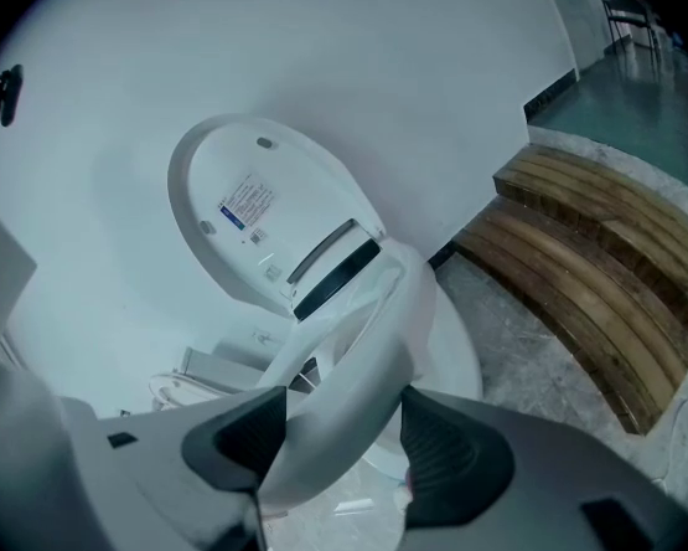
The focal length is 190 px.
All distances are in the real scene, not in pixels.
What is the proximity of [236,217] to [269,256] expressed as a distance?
0.136 meters

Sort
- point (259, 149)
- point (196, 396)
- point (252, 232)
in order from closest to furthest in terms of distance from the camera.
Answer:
point (259, 149)
point (252, 232)
point (196, 396)

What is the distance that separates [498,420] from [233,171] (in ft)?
1.871

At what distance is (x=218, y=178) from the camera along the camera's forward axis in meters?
0.398

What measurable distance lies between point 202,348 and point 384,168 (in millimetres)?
1079

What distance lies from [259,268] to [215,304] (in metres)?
0.328

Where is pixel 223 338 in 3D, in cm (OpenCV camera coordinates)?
(-55.3, 27.7, 73.9)

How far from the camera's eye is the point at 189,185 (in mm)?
389

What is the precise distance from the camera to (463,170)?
2.056 ft

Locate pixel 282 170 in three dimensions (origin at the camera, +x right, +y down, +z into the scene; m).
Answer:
(-0.146, -0.252, 0.410)

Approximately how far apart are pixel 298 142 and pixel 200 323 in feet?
2.535

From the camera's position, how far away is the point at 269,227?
0.468 metres

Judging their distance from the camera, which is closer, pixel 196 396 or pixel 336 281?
pixel 336 281

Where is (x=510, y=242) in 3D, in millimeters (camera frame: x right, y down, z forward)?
(629, -139, 579)

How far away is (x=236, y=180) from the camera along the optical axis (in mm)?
408

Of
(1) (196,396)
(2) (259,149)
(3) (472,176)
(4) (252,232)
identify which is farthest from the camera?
(3) (472,176)

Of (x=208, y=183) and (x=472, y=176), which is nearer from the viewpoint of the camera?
(x=208, y=183)

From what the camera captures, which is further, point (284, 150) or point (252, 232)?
point (252, 232)

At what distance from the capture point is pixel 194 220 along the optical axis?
0.418 meters

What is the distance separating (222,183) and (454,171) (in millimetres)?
772

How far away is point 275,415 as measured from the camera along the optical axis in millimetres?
70

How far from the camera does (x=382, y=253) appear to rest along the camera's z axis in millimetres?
441

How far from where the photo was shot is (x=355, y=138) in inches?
19.37
